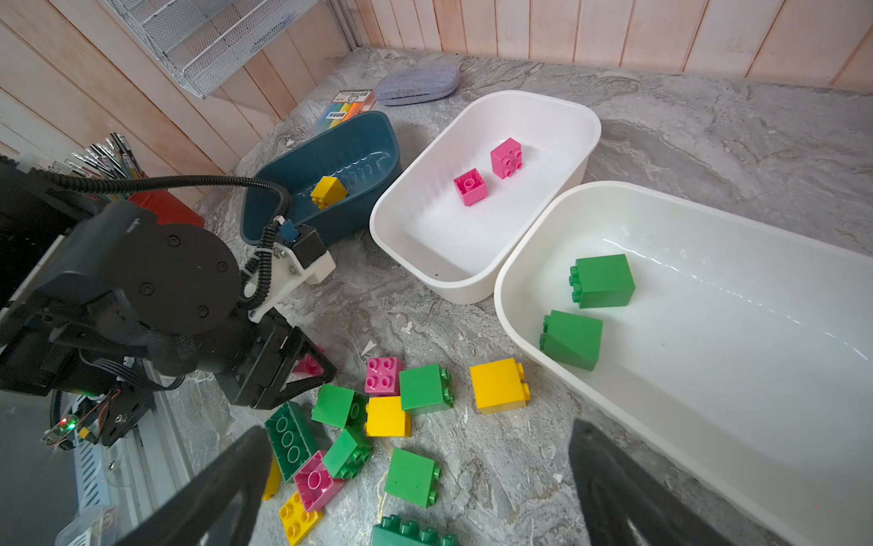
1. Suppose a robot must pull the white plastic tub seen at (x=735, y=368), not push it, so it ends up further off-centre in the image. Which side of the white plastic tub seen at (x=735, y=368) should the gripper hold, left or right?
right
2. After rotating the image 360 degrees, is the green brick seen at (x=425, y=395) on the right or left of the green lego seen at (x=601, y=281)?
left
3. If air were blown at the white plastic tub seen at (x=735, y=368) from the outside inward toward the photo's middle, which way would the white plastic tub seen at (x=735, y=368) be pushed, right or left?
left
